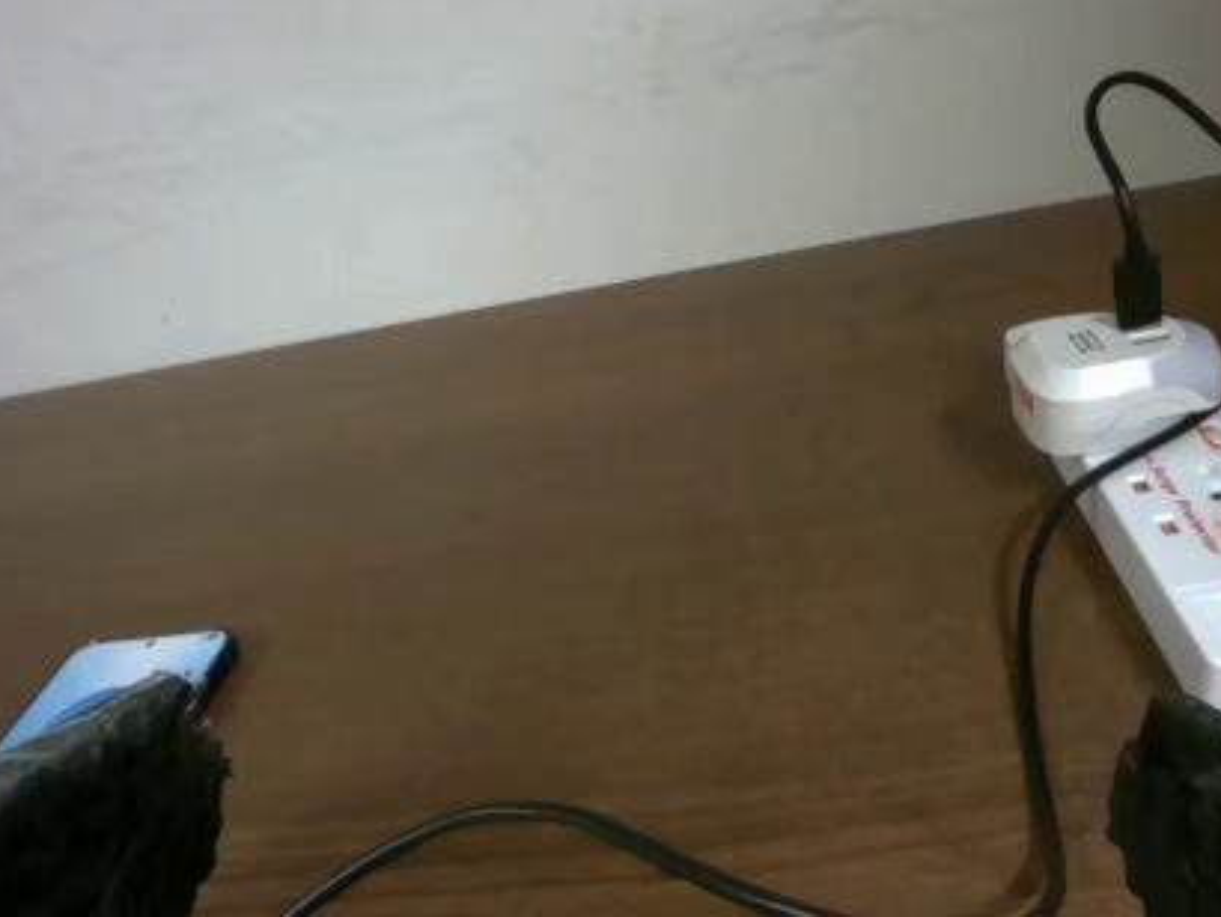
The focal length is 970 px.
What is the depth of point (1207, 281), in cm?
48.9
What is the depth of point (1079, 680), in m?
0.29
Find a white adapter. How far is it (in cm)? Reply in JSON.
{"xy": [1106, 382], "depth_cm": 33.8}
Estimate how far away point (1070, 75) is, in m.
0.57
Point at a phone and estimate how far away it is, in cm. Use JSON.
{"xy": [105, 665], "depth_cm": 37.8}
